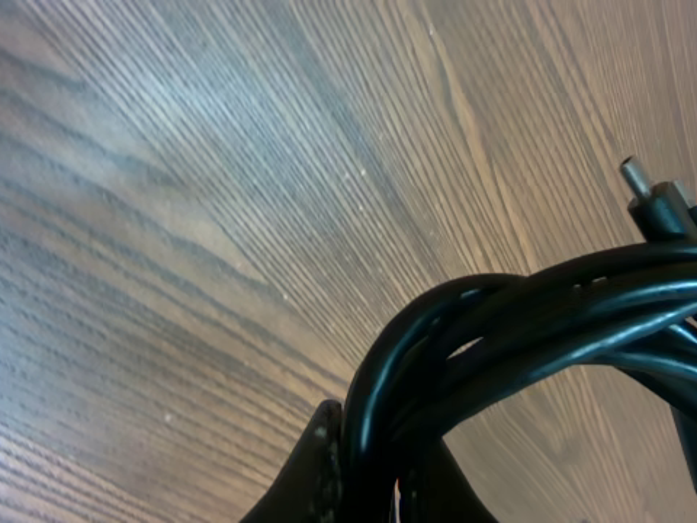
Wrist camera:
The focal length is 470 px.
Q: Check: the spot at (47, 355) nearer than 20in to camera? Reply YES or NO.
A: YES
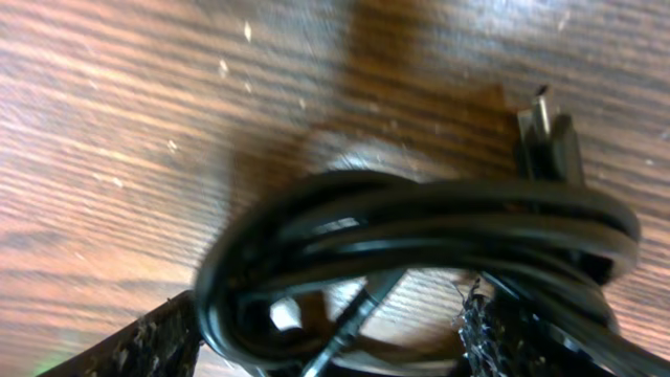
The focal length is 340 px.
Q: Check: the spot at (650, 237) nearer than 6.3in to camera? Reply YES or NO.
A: YES
